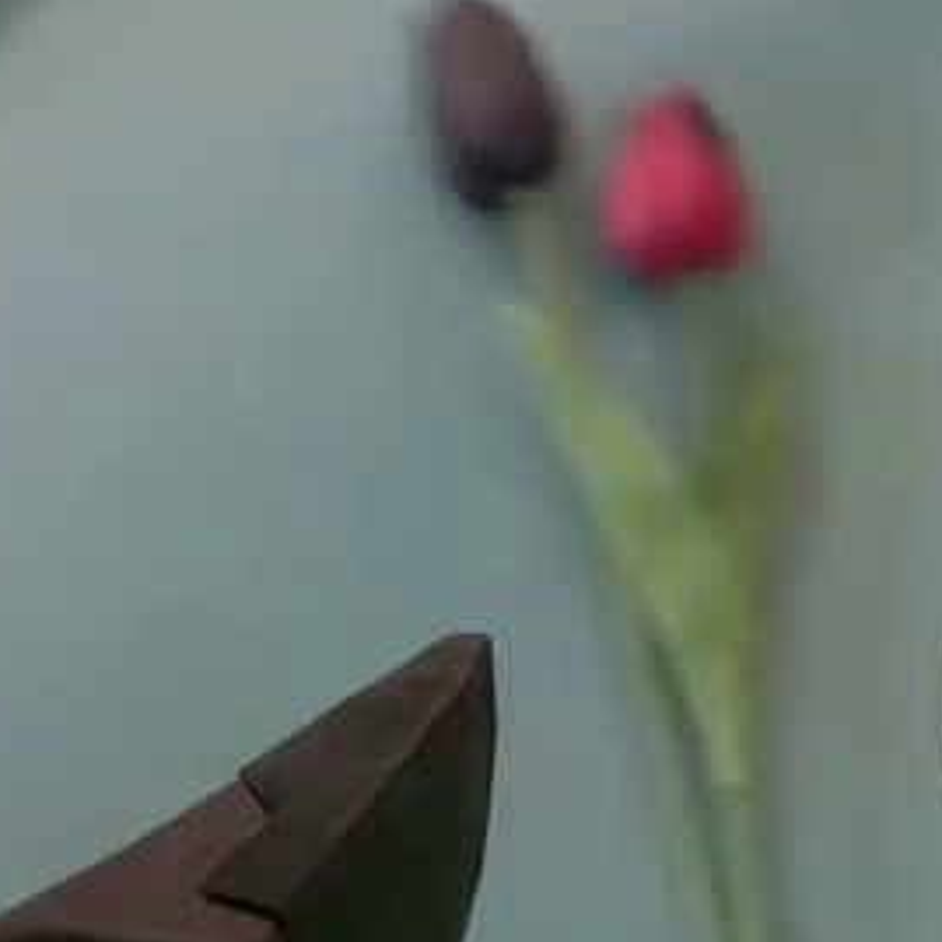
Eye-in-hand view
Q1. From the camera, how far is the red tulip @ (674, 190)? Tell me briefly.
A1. Around 24.7 centimetres.

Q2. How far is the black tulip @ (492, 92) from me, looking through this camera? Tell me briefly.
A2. Maybe 24.5 centimetres.

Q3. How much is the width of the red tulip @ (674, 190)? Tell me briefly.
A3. 3.1 centimetres

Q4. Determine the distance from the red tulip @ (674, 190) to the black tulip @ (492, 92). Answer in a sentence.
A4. It's about 4.5 centimetres.

